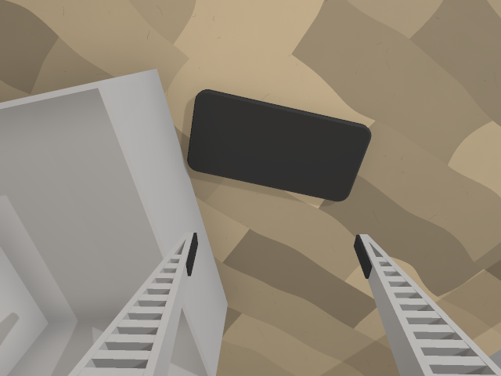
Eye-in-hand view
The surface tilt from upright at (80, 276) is 90°.
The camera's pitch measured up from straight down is 25°.
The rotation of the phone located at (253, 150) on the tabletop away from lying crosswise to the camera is 12°.
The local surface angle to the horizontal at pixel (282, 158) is 0°.
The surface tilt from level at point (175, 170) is 90°.
